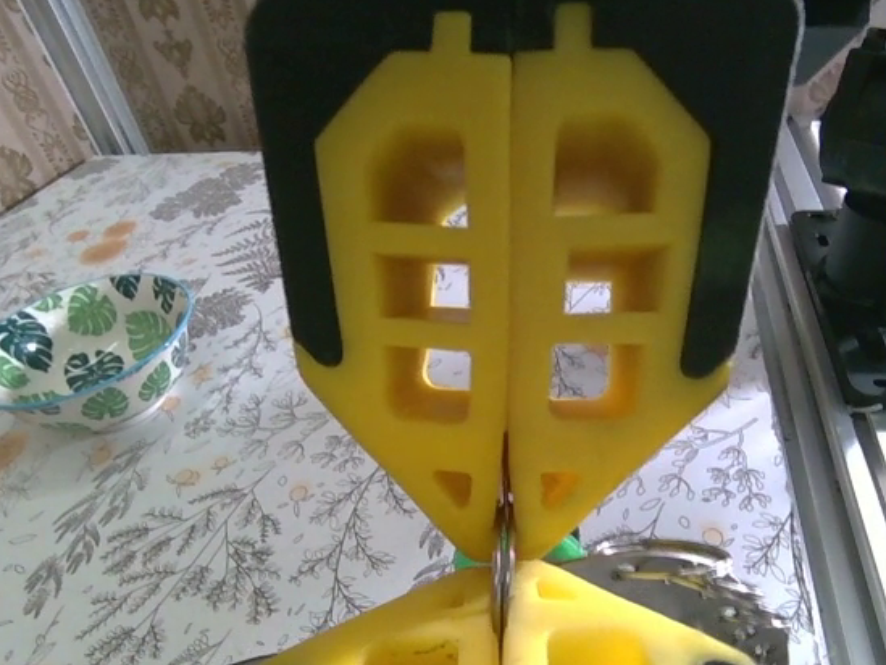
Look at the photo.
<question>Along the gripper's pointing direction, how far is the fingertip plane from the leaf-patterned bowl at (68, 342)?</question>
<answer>The approach-axis offset between the TCP and the leaf-patterned bowl at (68, 342) is 29.1 centimetres.</answer>
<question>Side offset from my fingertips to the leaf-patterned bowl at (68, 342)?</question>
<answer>Centering the tool tip on the leaf-patterned bowl at (68, 342) calls for a sideways translation of 27.0 centimetres left.</answer>
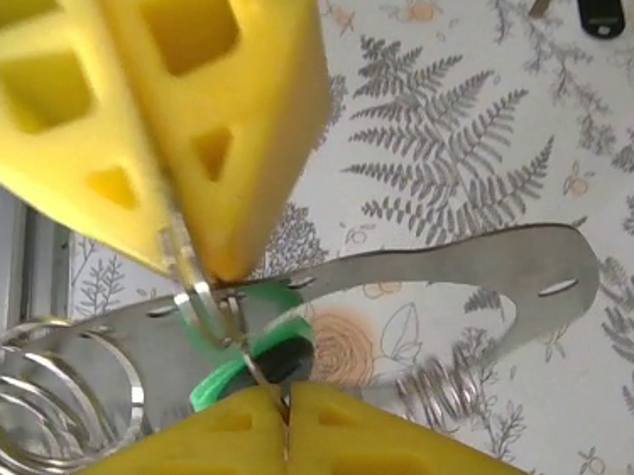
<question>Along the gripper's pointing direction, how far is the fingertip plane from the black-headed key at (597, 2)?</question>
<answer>The approach-axis offset between the TCP and the black-headed key at (597, 2) is 28.4 centimetres.</answer>
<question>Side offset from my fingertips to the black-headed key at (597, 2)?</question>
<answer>Centering the tool tip on the black-headed key at (597, 2) calls for a sideways translation of 17.2 centimetres right.</answer>
